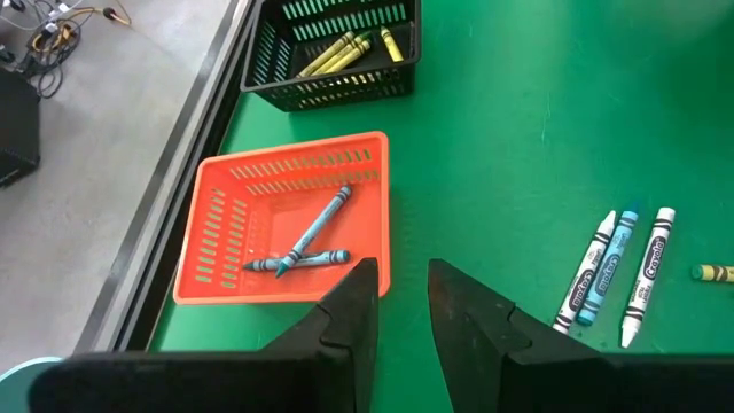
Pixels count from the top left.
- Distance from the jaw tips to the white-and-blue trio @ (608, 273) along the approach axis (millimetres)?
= 106
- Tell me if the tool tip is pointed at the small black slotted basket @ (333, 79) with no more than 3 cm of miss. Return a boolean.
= false
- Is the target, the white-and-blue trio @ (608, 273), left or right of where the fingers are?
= right
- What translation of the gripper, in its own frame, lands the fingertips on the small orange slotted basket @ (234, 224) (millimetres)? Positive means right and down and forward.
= (-124, 62, 191)
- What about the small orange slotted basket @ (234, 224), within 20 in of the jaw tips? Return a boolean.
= true
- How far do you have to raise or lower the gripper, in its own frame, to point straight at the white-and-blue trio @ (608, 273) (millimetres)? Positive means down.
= 60
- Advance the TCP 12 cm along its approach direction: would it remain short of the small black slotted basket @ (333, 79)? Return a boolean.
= true
